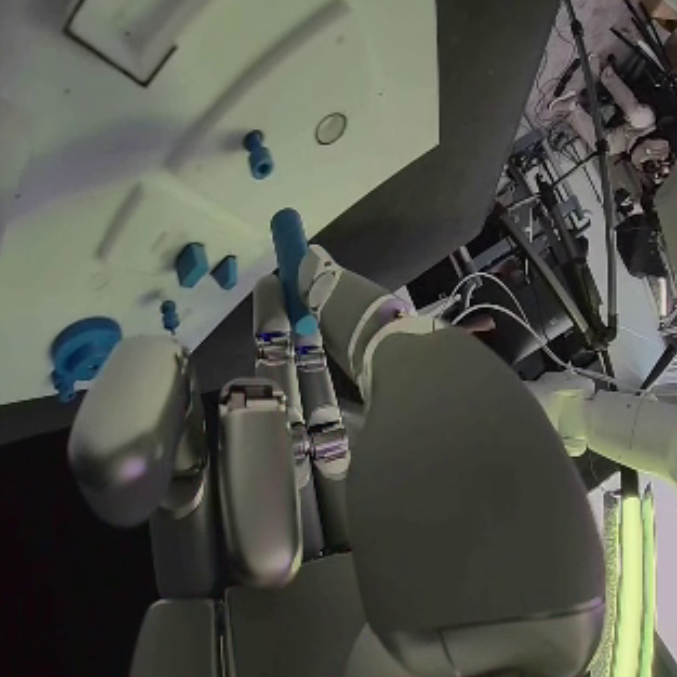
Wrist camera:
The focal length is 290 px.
Query: what is distance between pixel (226,81) and pixel (310,111)
I need it in meters. Return JSON.
Result: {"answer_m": 0.054}
Query: Which of the two, pixel (133,219) or pixel (150,269), is further from the camera? Return JSON.
Result: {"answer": "pixel (150,269)"}
Query: What's the camera depth reading for pixel (226,81), in meters? Return JSON.
Result: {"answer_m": 0.118}
Query: Quick one: depth of pixel (310,111), in meters? Return JSON.
Result: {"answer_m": 0.156}
Query: Distance to pixel (582,394) exceeds distance to pixel (213,171) by how much, in meters? Return JSON.
Result: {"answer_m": 0.204}
Query: distance from camera to pixel (422,228), in meters? Return JSON.
Result: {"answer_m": 0.428}
